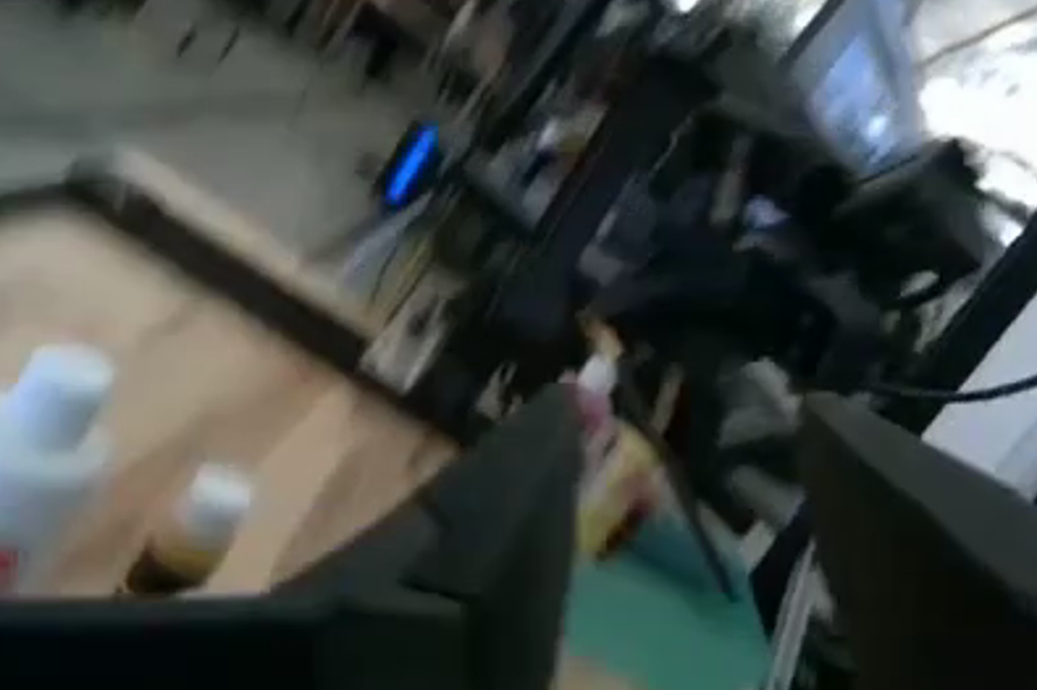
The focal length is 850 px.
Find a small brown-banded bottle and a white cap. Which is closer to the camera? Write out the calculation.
Small brown-banded bottle: at (190, 544), depth: about 37.1 cm
White cap: at (61, 389), depth: about 26.4 cm
Compare the depths: 26.4 < 37.1
Answer: white cap
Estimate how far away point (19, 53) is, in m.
2.23
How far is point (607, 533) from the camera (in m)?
0.63
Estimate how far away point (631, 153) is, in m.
0.70
